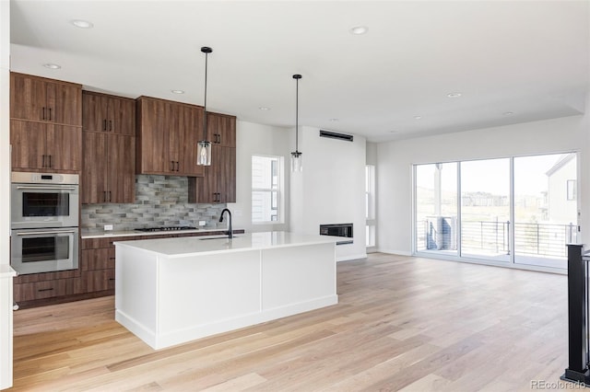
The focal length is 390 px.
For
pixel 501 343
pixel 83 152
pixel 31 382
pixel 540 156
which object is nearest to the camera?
pixel 31 382

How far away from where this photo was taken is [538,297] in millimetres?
5008

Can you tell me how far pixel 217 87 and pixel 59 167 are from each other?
2133 millimetres

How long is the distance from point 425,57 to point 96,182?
4.31 meters

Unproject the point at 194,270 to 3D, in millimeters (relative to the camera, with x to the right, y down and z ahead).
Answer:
(-904, 665, 3449)

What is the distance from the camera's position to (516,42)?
3.47 metres

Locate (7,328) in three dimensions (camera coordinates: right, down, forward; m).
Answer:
(-1.85, 0.85, 2.48)

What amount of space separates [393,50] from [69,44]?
118 inches

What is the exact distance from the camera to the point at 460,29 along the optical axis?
3.21 metres

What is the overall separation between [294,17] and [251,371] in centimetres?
271

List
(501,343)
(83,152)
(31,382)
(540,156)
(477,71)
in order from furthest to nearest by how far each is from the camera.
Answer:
(540,156) > (83,152) > (477,71) > (501,343) > (31,382)

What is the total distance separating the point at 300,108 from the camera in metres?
5.92

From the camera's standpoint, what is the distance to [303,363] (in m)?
2.97

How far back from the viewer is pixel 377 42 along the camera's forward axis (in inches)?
137

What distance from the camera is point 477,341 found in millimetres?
3416

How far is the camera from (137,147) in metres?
5.43

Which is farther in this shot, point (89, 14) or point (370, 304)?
point (370, 304)

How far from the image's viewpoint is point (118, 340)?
341 cm

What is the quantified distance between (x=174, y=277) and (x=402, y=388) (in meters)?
2.00

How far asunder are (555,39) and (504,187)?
4.55m

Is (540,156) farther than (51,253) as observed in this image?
Yes

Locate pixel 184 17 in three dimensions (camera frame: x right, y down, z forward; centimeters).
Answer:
(-87, -140, 303)
